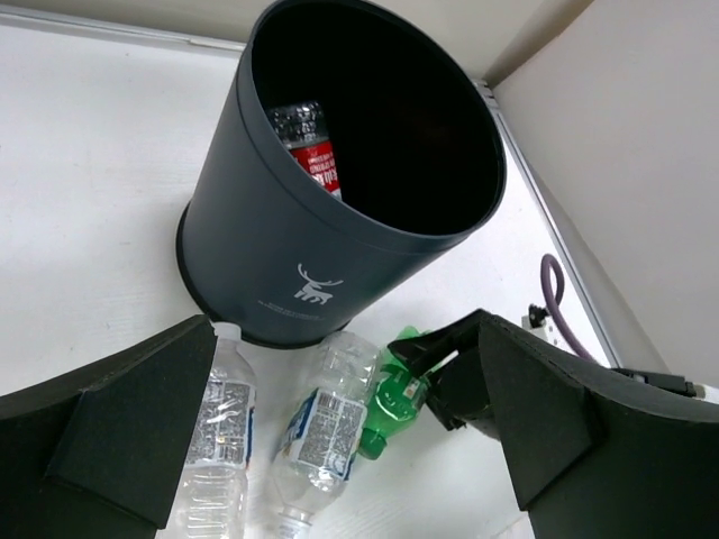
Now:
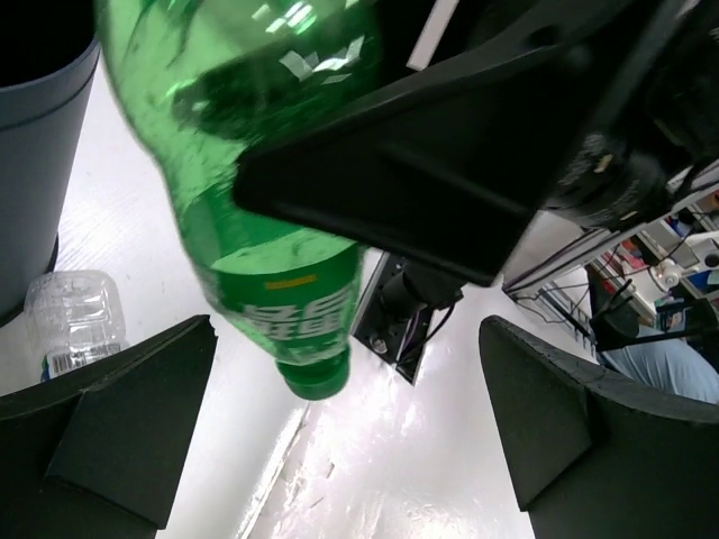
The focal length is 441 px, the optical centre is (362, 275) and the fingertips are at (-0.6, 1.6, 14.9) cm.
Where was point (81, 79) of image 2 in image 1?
[444, 246]
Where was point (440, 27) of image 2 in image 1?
out of view
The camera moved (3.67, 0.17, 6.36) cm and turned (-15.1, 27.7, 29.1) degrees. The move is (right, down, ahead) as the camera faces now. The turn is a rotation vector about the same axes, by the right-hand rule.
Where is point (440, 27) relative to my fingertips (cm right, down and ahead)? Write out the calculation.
Same point in image 1: out of view, so can't triangulate
Estimated depth ≈ 17.2 cm
Right of the camera = (x − centre x) × depth / focal length = (440 − 362) × 17.2 / 441 = 3.0 cm
Down from the camera = (y − centre y) × depth / focal length = (27 − 275) × 17.2 / 441 = -9.7 cm
Offset = (right, down, depth) − fingertips = (3.0, -9.7, 17.2) − (-0.6, 1.6, 14.9) = (3.6, -11.3, 2.3) cm
Between the fingers? no
